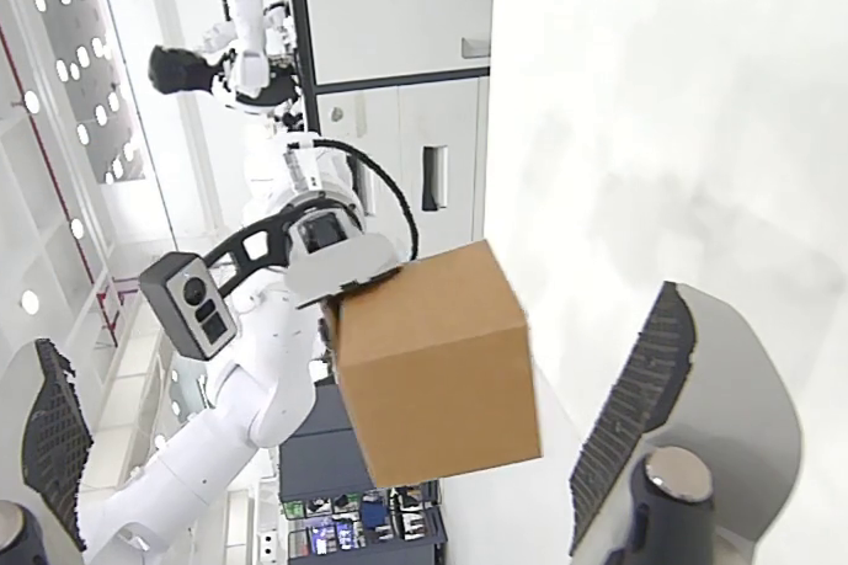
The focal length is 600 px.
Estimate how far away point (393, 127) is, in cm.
94.0
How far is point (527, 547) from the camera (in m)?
2.545
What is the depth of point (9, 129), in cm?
530.1
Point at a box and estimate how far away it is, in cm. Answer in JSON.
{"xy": [431, 350], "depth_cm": 24.3}
